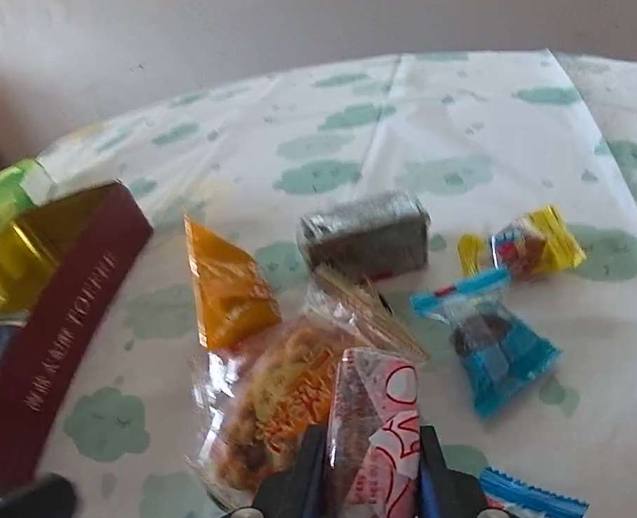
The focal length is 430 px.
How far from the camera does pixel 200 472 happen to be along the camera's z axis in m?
0.15

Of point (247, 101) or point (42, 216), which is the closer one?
point (42, 216)

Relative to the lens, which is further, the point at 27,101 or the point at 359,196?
the point at 27,101

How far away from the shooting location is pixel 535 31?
902 millimetres

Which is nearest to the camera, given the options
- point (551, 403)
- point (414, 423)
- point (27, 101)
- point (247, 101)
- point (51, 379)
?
point (414, 423)

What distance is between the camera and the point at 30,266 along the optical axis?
0.37m

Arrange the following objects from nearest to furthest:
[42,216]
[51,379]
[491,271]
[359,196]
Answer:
[491,271] → [51,379] → [359,196] → [42,216]

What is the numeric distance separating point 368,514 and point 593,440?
10.4 centimetres

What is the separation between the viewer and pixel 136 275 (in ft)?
0.96

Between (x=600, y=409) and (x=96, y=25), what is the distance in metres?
1.72

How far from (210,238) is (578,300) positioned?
0.592 feet

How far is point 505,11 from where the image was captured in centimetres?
89.7

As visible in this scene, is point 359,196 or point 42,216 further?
point 42,216

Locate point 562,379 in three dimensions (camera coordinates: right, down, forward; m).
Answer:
(0.100, 0.048, 0.151)

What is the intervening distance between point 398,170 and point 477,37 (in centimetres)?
93.2

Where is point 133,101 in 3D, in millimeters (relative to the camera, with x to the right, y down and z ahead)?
(-700, -609, 1437)

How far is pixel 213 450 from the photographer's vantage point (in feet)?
0.49

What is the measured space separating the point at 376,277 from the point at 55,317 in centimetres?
19.4

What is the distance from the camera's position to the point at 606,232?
0.20m

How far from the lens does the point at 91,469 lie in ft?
0.60

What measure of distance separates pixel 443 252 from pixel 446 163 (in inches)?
3.58

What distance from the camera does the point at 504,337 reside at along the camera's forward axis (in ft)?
0.49

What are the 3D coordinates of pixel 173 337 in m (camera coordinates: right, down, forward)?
(-0.084, 0.043, 0.235)
